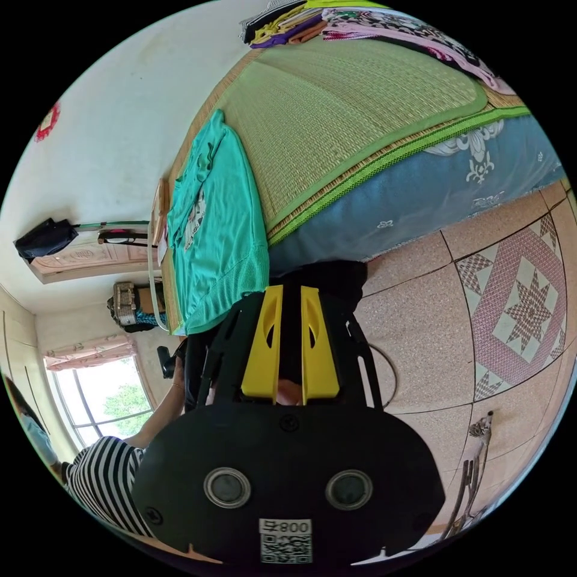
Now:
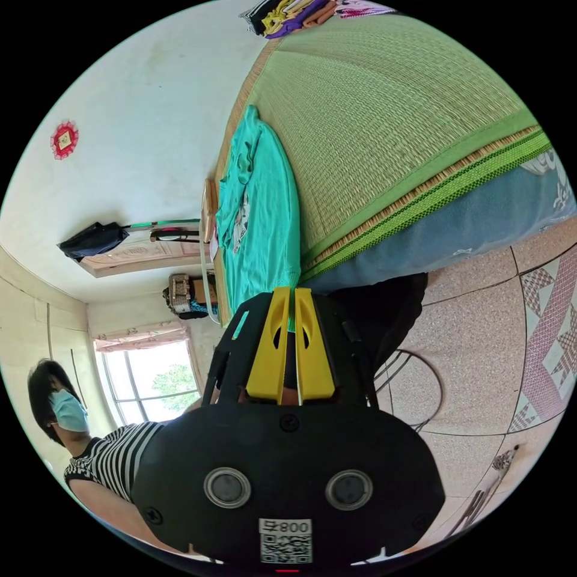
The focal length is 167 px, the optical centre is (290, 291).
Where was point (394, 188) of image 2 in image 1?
[327, 175]
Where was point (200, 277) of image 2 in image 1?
[146, 285]
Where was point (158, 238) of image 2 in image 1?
[106, 240]
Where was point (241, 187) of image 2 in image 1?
[198, 185]
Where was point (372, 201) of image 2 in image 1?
[312, 185]
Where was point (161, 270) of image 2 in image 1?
[106, 277]
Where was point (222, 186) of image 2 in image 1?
[177, 185]
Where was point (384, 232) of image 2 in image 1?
[320, 206]
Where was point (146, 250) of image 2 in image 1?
[93, 254]
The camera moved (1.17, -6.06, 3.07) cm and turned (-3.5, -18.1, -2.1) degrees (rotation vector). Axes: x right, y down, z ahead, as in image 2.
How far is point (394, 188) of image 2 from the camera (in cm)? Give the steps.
In image 1: (327, 175)
Lens distortion: too large to triangulate
Depth by eye ≈ 11.3 cm
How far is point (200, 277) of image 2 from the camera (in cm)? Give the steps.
In image 1: (146, 285)
Lens distortion: too large to triangulate
Depth by eye ≈ 269.4 cm
